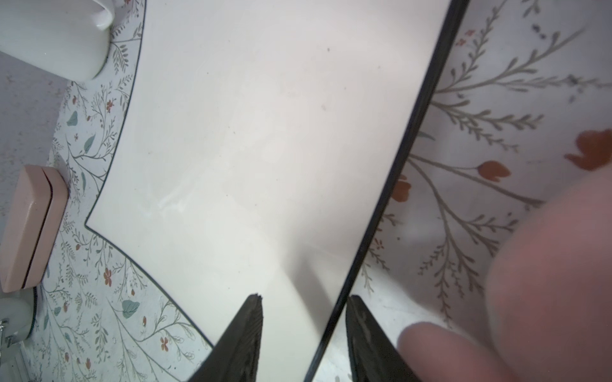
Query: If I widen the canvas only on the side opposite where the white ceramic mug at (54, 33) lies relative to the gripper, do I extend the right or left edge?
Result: right
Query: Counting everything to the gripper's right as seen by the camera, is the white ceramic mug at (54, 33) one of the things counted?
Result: no
